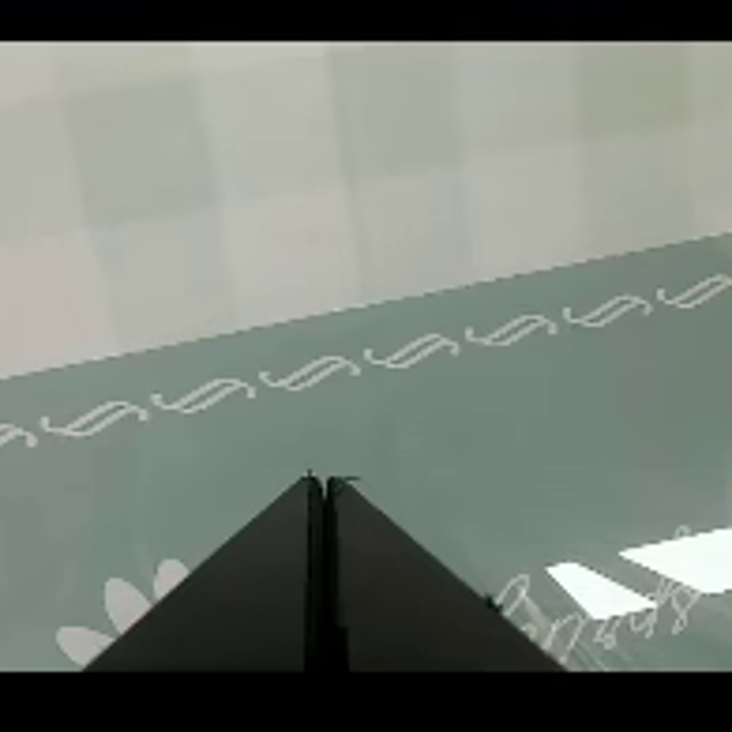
point (610, 471) z-depth: 33 cm
point (486, 178) depth value: 29 cm
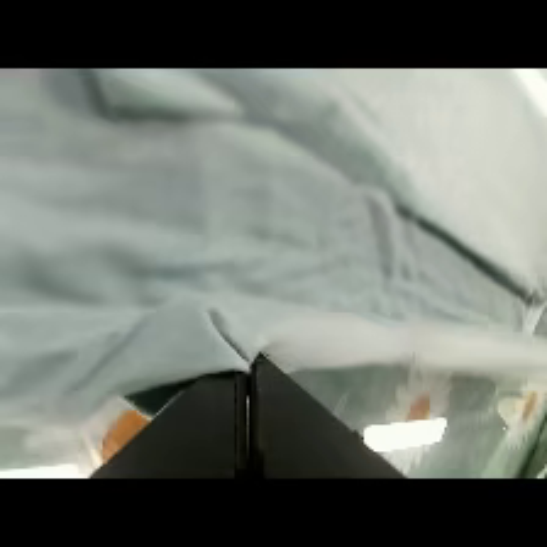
point (543, 128) z-depth: 52 cm
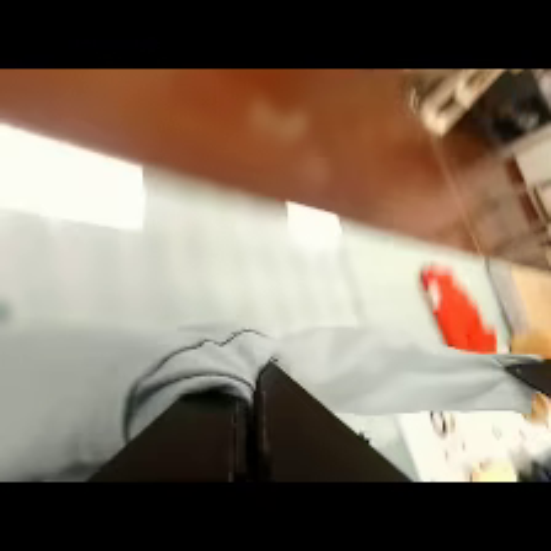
point (370, 279) z-depth: 111 cm
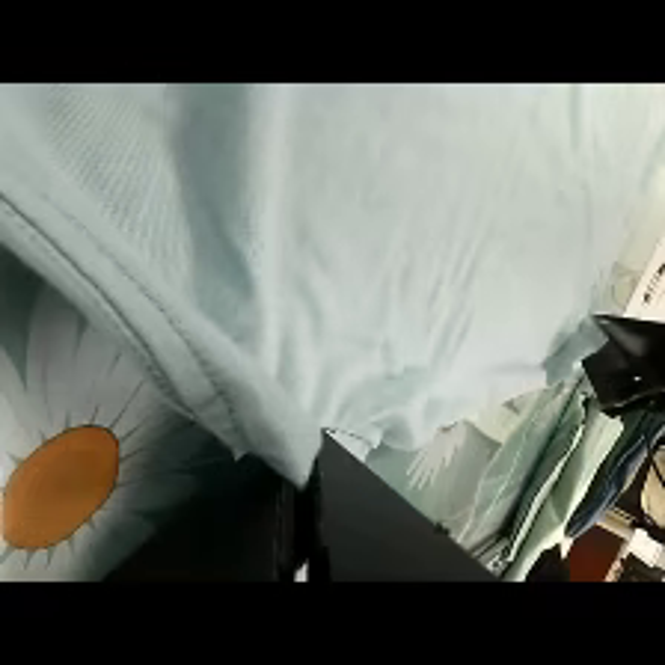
point (179, 170) z-depth: 18 cm
